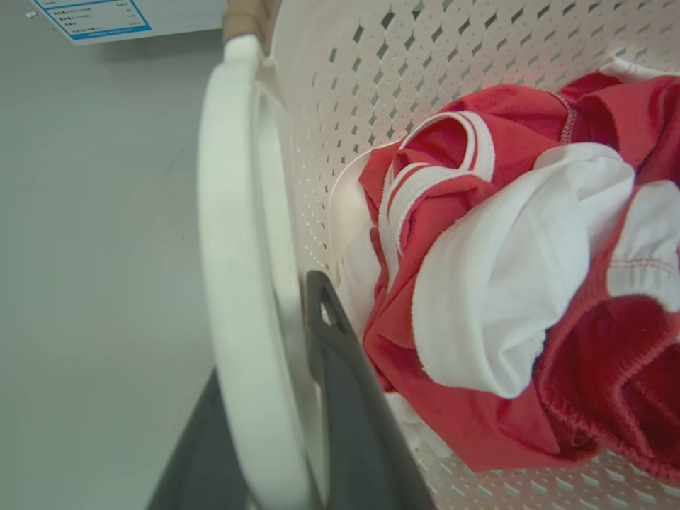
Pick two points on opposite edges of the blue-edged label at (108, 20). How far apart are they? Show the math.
True size ≈ 6.0 cm
Endpoints: (53, 20), (146, 20)
Size in pixels = 146 − 53 = 93 px
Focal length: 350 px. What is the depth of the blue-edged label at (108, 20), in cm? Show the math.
Distance from the camera = focal length × true size / size in pixels = 350 × 6.0 / 93 = 22.6 cm
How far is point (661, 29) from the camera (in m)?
0.149
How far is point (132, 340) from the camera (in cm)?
21.8
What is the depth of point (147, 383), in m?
0.217
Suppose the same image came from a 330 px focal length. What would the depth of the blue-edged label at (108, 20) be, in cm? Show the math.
Distance from the camera = focal length × true size / size in pixels = 330 × 6.0 / 93 = 21.3 cm
